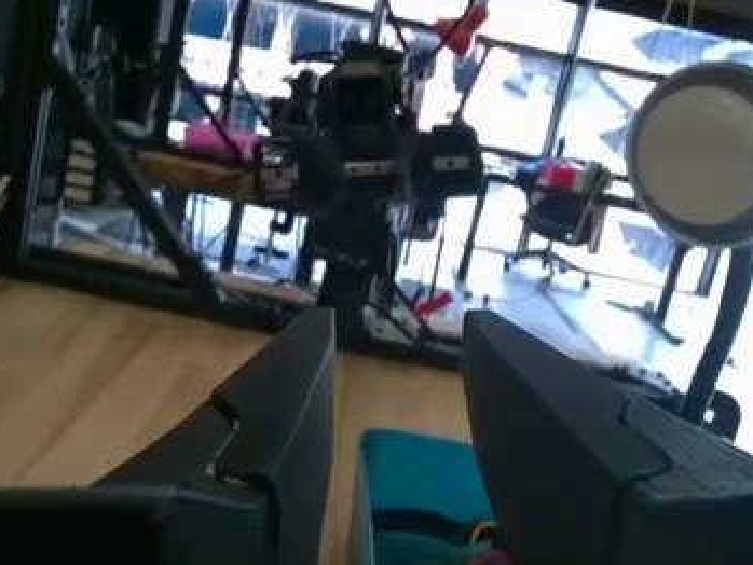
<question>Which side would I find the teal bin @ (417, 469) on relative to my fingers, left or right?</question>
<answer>right</answer>
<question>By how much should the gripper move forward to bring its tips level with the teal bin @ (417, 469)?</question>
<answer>roughly 26.2 cm</answer>
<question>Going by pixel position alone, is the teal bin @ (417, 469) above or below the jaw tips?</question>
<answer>below</answer>
